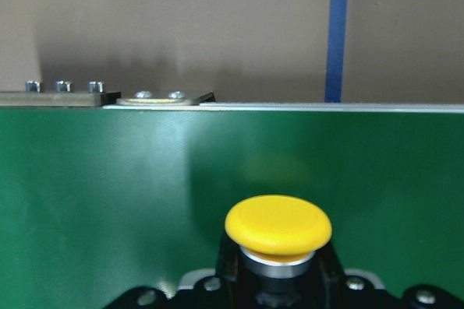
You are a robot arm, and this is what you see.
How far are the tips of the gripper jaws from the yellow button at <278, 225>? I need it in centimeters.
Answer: ~4.0 cm
